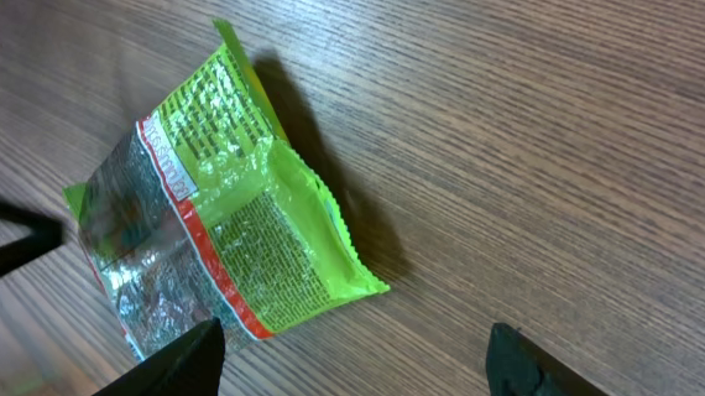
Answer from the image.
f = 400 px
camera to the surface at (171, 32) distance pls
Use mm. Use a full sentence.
In this image, the depth of the surface at (171, 32) is roughly 231 millimeters.
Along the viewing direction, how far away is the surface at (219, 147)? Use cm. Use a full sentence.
In this image, the depth of the surface at (219, 147) is roughly 17.9 centimeters.
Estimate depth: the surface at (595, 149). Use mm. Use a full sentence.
The camera sees the surface at (595, 149) at a depth of 154 millimeters.
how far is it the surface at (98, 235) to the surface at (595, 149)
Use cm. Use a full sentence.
A straight line from the surface at (98, 235) to the surface at (595, 149) would be 25.2 centimeters long.
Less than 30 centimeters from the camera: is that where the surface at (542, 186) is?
yes
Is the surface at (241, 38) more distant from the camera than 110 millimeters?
yes
